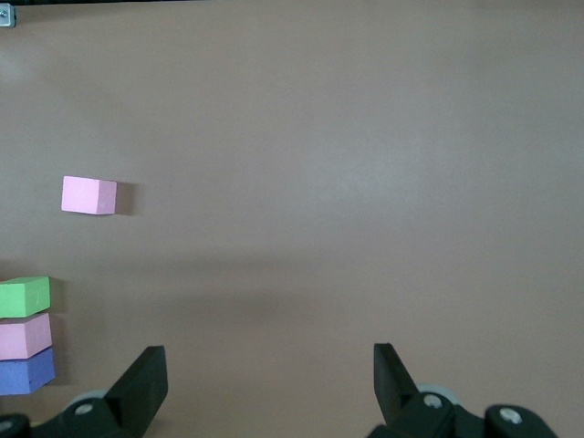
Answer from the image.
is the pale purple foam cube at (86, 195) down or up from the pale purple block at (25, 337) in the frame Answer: Up.
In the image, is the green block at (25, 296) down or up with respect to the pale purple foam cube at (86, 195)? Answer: Down.
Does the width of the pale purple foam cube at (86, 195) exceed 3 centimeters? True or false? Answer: True.
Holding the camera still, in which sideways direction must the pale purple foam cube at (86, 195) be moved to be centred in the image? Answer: Right.
